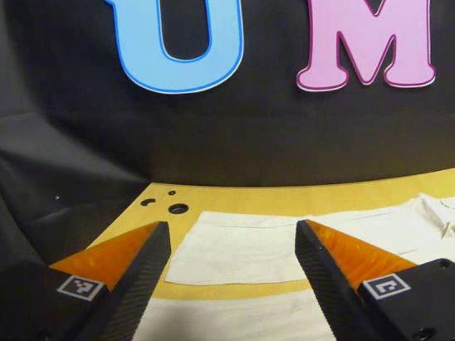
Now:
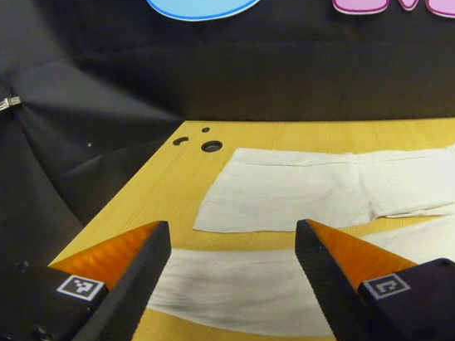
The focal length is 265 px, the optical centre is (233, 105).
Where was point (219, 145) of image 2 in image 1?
[185, 208]
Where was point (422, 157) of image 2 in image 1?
[378, 215]
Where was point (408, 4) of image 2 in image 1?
[367, 79]
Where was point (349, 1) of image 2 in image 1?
[311, 79]
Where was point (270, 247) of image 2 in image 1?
[238, 297]
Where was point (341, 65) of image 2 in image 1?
[302, 136]
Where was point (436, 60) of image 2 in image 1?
[392, 126]
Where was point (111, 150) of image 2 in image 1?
[78, 205]
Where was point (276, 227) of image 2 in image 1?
[242, 280]
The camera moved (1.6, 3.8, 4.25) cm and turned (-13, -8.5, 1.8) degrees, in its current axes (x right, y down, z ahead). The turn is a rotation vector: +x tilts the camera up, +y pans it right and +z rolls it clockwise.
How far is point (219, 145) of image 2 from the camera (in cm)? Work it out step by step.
Match in image 1: (185, 208)
Lens distortion: too large to triangulate
Estimated depth ≈ 65.4 cm
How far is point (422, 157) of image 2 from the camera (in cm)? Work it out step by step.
Match in image 1: (378, 215)
Lens distortion: too large to triangulate
Estimated depth ≈ 45.1 cm
